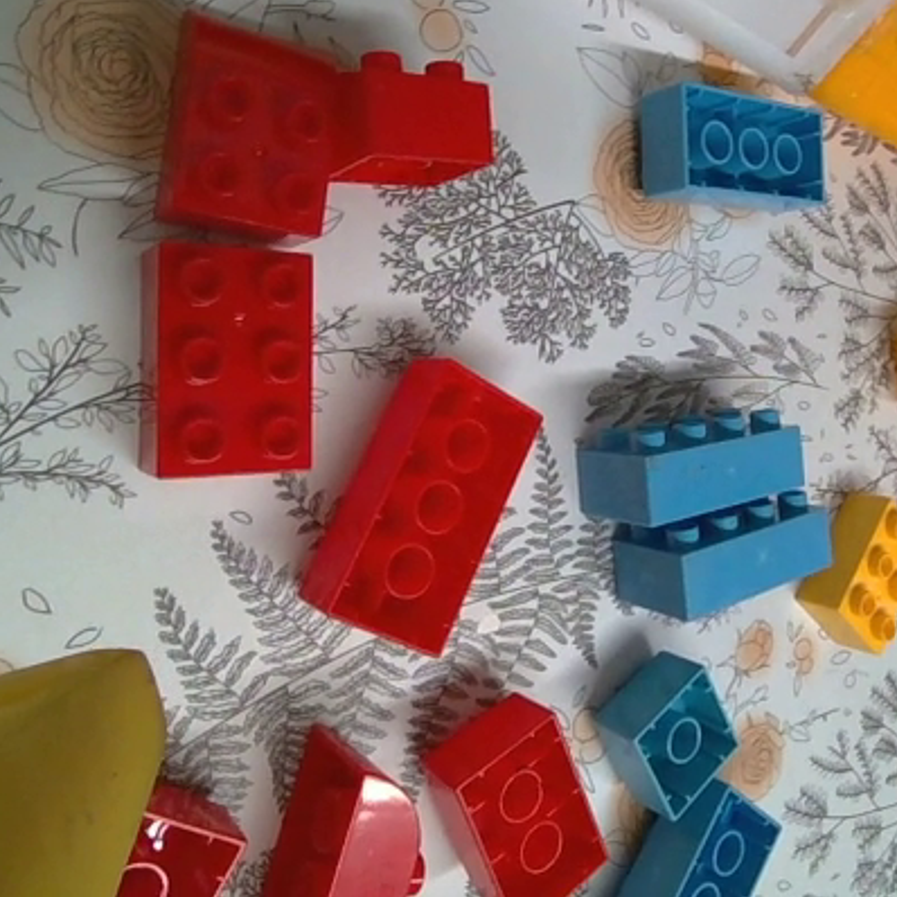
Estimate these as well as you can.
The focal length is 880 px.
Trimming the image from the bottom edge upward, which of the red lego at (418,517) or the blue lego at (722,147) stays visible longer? The blue lego.
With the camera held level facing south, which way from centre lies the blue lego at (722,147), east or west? West.
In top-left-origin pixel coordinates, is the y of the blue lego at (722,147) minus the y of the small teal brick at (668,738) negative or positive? Negative.
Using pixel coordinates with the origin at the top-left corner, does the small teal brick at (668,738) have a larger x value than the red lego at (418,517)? Yes.
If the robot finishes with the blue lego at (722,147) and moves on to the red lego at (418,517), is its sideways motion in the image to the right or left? Left.
